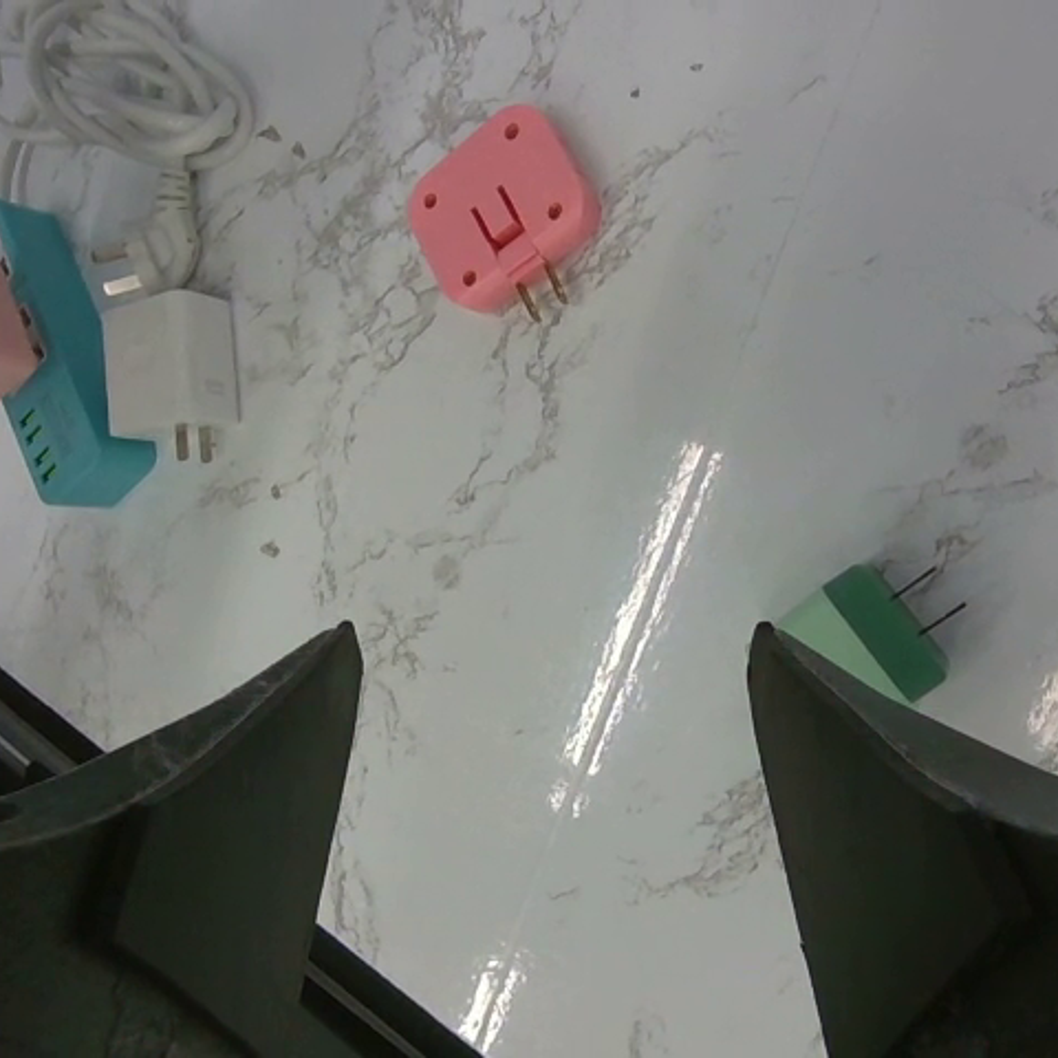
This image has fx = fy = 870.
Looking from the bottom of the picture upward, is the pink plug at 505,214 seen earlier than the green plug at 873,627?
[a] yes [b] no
b
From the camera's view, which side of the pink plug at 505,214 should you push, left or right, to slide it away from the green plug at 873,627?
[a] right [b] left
a
